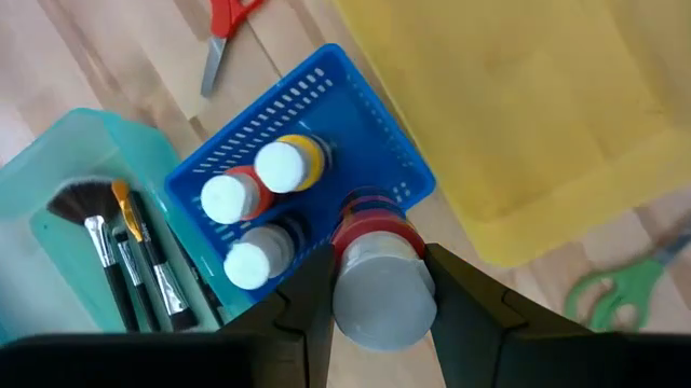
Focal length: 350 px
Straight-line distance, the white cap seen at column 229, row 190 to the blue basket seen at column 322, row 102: 119 millimeters.
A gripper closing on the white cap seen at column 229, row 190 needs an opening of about 30 millimeters.
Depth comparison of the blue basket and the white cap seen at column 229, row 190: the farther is the blue basket.
